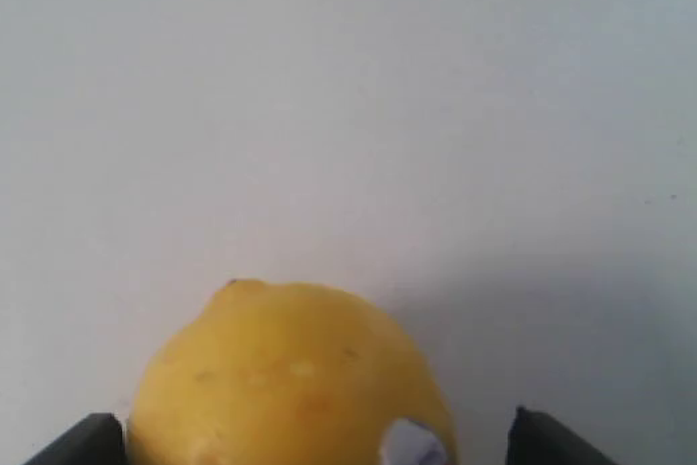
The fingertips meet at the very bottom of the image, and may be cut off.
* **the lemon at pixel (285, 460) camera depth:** 92 millimetres
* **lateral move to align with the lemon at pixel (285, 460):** Left by 5 millimetres
